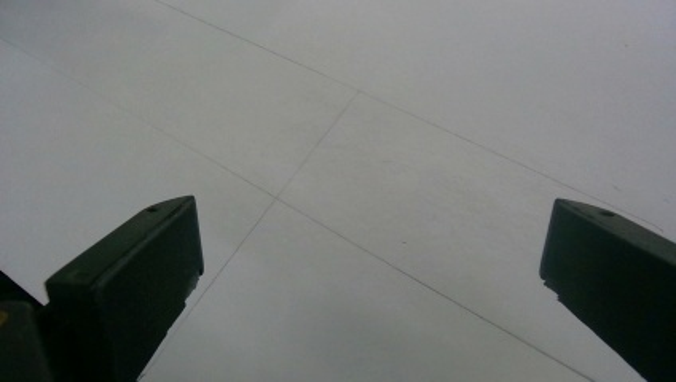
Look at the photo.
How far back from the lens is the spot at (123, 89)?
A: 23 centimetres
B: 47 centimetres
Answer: A
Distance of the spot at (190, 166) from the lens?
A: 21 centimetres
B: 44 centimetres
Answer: A
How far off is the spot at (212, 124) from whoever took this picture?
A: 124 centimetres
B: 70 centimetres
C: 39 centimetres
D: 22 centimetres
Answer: D
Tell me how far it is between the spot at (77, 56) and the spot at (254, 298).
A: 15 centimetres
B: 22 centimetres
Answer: B
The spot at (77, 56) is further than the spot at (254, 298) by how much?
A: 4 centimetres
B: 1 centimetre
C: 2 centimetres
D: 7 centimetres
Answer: D
